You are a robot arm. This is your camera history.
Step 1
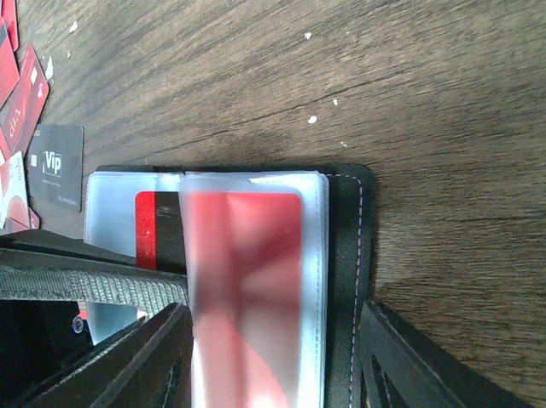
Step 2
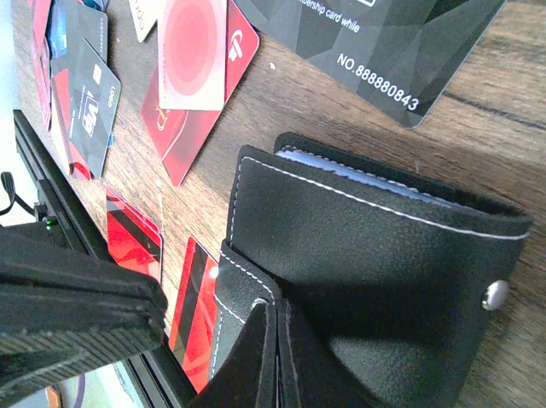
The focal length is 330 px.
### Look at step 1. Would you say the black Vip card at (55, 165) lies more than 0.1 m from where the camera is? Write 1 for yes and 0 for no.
1

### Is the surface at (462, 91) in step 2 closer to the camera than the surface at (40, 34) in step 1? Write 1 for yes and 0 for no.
1

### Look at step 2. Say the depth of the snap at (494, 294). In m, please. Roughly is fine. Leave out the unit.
0.07

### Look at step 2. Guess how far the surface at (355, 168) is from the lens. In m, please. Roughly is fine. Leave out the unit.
0.09

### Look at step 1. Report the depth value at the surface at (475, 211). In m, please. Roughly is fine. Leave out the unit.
0.08

